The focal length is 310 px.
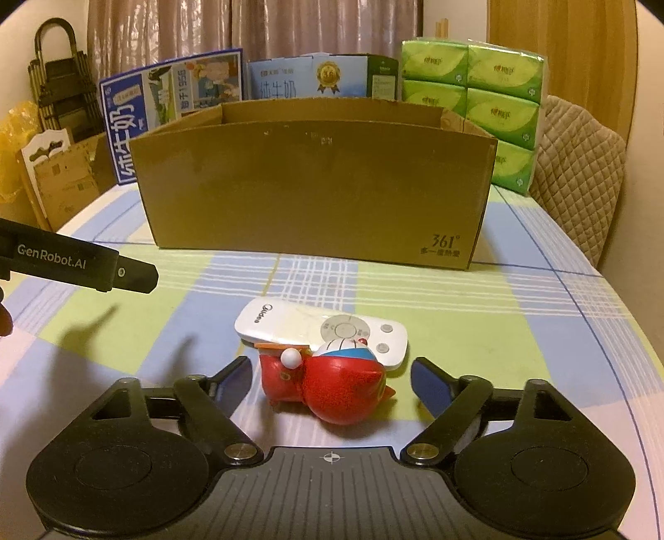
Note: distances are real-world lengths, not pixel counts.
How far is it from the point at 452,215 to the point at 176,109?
491 mm

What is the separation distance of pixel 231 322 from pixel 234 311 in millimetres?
13

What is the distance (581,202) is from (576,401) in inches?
26.67

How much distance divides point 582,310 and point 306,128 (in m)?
0.298

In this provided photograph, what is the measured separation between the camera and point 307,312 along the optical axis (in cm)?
21.1

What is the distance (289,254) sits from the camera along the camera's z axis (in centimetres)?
29.6

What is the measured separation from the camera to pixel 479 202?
23.0 cm

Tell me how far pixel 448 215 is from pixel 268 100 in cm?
30.9

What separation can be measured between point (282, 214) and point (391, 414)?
7.32 inches

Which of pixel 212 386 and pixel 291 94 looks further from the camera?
pixel 291 94

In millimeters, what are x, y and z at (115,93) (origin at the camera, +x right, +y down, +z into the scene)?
(-389, -348, 370)

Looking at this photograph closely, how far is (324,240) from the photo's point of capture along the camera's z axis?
27.9 centimetres

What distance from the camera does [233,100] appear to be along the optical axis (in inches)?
17.71

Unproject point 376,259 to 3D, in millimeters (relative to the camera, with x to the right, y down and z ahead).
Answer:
(40, -26, 283)

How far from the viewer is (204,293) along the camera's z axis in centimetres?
25.2

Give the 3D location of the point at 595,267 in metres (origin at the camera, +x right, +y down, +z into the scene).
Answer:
(0.736, -0.057, 0.636)

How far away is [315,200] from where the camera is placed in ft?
0.829

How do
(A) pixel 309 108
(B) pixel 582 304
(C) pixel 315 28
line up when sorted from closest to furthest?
(B) pixel 582 304, (A) pixel 309 108, (C) pixel 315 28

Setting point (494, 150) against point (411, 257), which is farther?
point (411, 257)

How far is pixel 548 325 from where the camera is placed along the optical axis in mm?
217

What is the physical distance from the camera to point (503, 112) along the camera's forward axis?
0.388 m

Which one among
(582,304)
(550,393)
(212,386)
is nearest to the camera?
(550,393)
